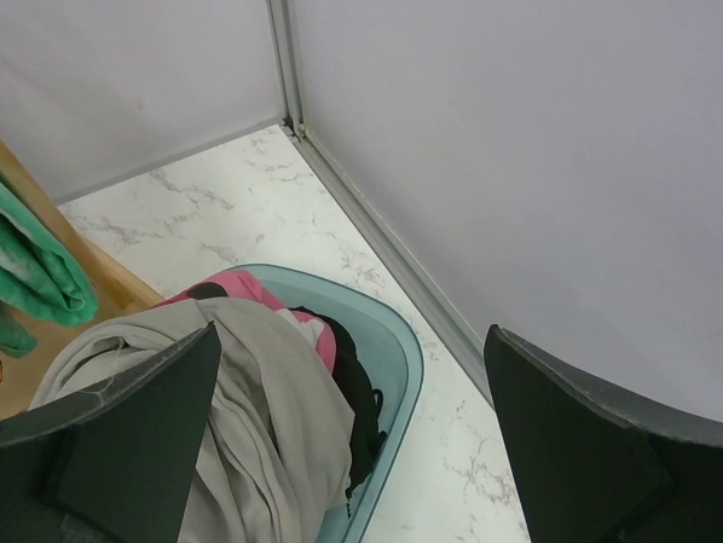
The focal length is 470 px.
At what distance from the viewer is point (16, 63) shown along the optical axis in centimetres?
53.0

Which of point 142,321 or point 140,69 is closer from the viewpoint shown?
point 142,321

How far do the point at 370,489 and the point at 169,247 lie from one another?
40.2 centimetres

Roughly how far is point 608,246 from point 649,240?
0.034 m

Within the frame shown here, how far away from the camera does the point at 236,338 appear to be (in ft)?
0.942

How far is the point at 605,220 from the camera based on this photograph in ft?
1.079

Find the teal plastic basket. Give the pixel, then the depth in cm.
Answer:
(412, 357), 40.4 cm

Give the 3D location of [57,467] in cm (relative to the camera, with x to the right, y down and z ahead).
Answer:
(-4.5, 2.9, 6.9)

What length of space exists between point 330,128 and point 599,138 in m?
0.452

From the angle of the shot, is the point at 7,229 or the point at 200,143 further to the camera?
the point at 200,143

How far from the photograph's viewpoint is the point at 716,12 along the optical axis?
220 mm

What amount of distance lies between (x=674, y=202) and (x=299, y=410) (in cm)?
25.8

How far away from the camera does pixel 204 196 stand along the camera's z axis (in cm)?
64.7

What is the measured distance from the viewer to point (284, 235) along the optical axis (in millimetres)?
605

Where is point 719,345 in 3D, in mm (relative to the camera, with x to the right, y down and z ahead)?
(221, 46, 292)

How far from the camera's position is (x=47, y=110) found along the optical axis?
58.2 cm

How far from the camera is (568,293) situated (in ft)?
1.291

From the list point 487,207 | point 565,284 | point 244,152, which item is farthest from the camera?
point 244,152
